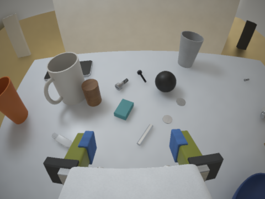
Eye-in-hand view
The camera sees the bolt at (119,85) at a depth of 37.1 centimetres.
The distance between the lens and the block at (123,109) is 32.7 centimetres.
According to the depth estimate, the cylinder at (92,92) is 31.2 centimetres from the camera.
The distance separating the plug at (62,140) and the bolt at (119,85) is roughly 19.2 centimetres.
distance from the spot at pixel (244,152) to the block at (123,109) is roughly 30.7 centimetres
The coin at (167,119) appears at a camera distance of 32.6 centimetres.
